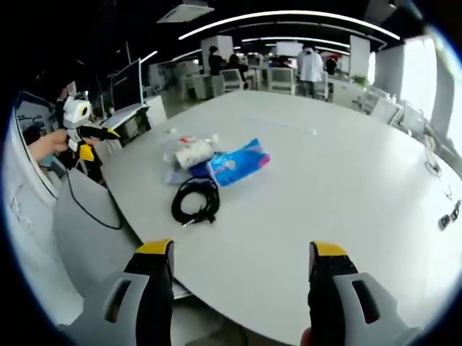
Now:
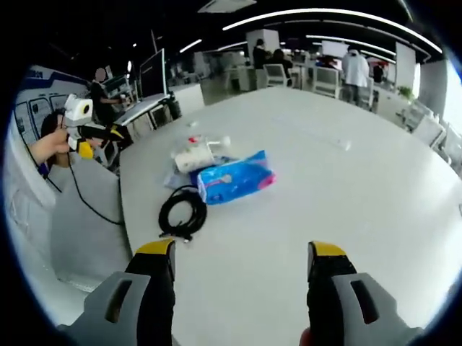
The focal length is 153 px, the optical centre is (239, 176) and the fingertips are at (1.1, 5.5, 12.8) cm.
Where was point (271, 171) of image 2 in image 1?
[266, 153]
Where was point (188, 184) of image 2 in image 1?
[193, 177]
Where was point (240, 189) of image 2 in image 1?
[245, 170]
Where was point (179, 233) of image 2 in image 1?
[202, 217]
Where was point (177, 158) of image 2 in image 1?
[179, 155]
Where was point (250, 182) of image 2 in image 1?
[252, 163]
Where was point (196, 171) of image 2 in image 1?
[198, 165]
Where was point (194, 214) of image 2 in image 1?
[209, 199]
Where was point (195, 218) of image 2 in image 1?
[211, 201]
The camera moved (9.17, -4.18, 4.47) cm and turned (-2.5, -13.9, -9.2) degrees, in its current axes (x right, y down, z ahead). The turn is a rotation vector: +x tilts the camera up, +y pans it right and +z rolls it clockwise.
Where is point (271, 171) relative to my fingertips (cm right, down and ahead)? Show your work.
Same point in image 1: (266, 153)
Lens distortion: small
Corrected for the turn = (266, 153) rotated by (2.5, 13.9, 9.2) degrees = (311, 152)
Shift in x = 311 − 271 = 40 px
Pixels from centre = 311 − 239 = 72 px
Depth = (focal length × move right − pixels from centre × move ahead) ÷ shift = (153 × 9.17 − 72 × 4.47) ÷ 40 = (1403.01 − 321.84) ÷ 40 = 1081.17 ÷ 40 = 27.0 cm
Right of the camera ≈ 5.8 cm
Down from the camera ≈ -0.9 cm
From the fingertips = (right, down, depth) − fingertips = (5.8, -0.9, 27.0) − (1.1, 5.5, 12.8) = (4.7, -6.4, 14.2) cm
Would closing now pinch that exact spot? no
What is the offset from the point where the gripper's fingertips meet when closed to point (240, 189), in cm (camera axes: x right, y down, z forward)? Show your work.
Same point in image 1: (245, 170)
Lens distortion: small
Corrected for the turn = (245, 170) rotated by (2.5, 13.9, 9.2) degrees = (285, 167)
Shift in x = 285 − 240 = 45 px
Pixels from centre = 285 − 239 = 46 px
Depth = (focal length × move right − pixels from centre × move ahead) ÷ shift = (153 × 9.17 − 46 × 4.47) ÷ 45 = (1403.01 − 205.62) ÷ 45 = 1197.39 ÷ 45 = 26.6 cm
Right of the camera = (x − centre x) × depth ÷ focal length = (240 − 239) × 26.6 ÷ 153 = 0.2 cm
Down from the camera = (y − centre y) × depth ÷ focal length = (189 − 176) × 26.6 ÷ 153 = 2.3 cm
From the fingertips = (right, down, depth) − fingertips = (0.2, 2.3, 26.6) − (1.1, 5.5, 12.8) = (-0.9, -3.2, 13.8) cm
Would closing now pinch that exact spot? no
